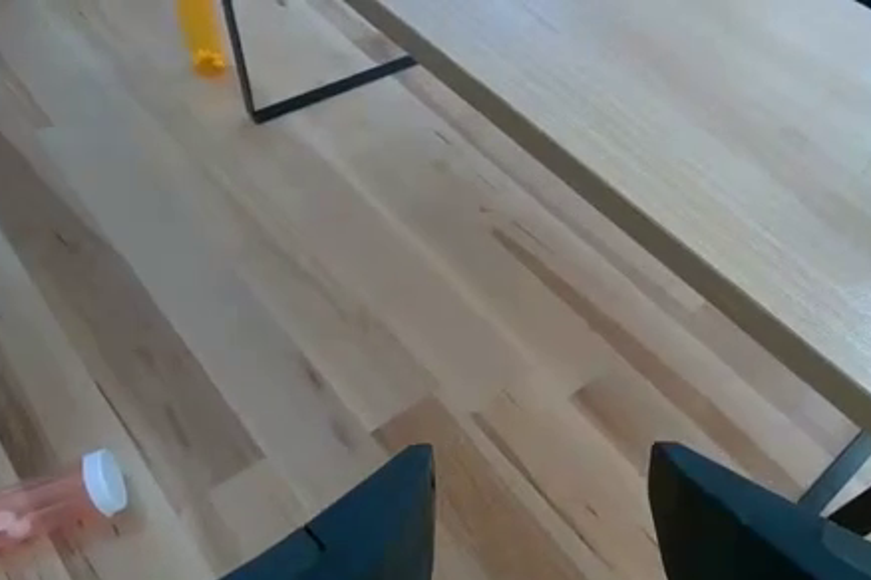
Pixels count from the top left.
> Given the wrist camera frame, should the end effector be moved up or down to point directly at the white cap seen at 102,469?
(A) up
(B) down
B
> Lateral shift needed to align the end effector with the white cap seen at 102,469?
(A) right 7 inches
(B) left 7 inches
B
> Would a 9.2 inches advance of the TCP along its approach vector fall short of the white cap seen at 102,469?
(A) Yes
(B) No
B
